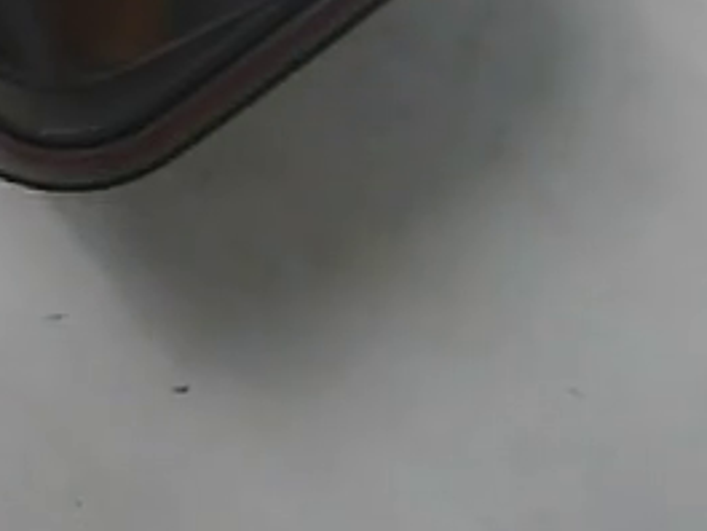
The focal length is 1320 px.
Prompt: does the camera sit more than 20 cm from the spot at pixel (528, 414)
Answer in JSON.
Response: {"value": true}

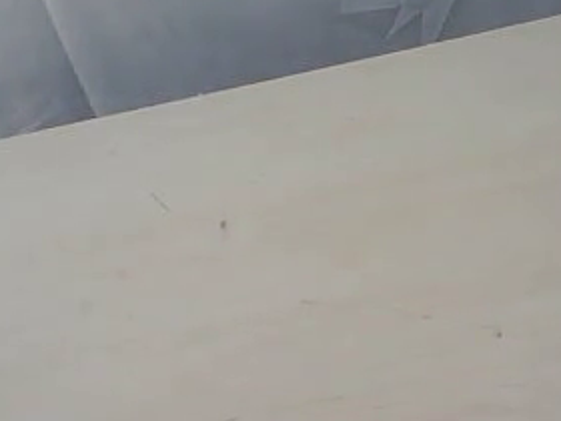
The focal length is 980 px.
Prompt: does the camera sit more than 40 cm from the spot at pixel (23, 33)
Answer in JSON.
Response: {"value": true}

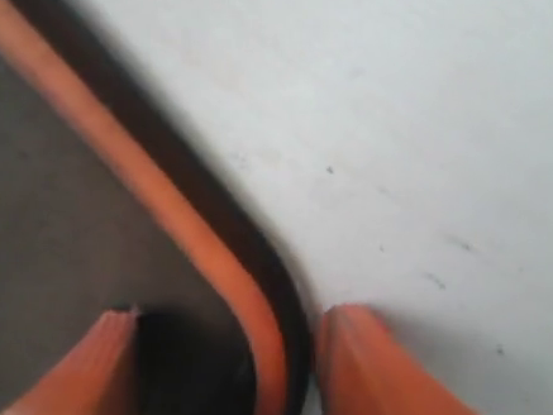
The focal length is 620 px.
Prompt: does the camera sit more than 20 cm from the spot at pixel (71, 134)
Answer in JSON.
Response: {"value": false}

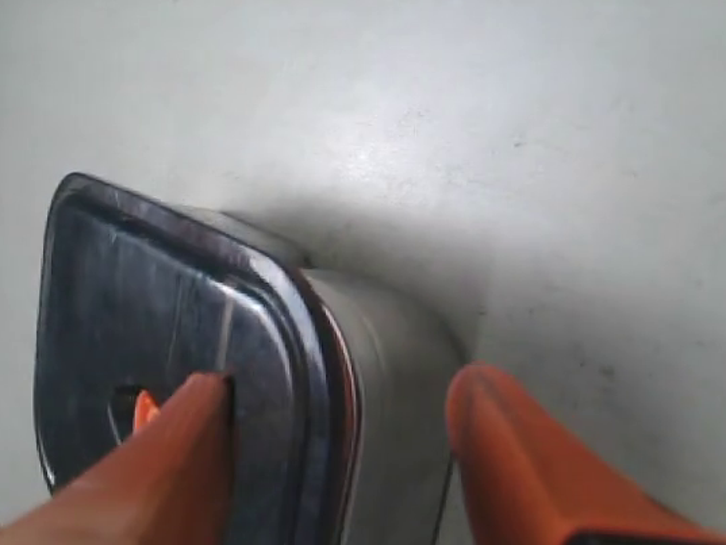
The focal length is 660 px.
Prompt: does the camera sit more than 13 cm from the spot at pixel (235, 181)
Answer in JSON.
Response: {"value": true}

